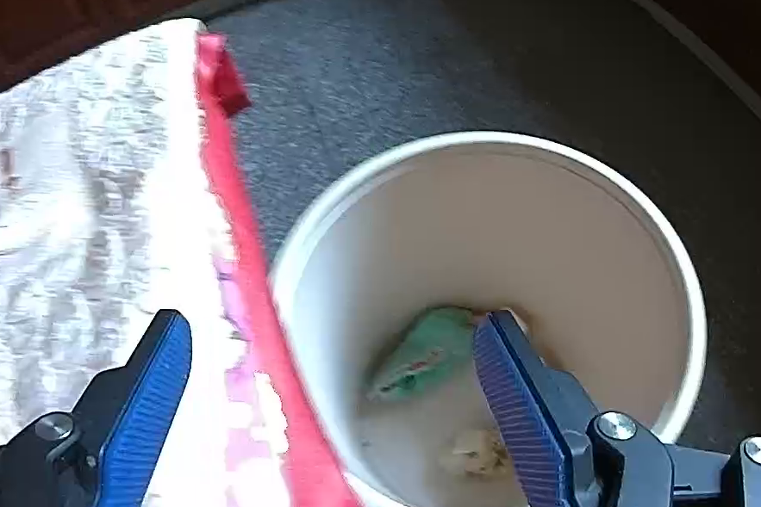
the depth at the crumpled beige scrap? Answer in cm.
44.7 centimetres.

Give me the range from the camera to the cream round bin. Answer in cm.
30.8 centimetres.

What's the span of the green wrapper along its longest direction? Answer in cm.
12.9 centimetres.

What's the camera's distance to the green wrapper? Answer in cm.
49.4 centimetres.

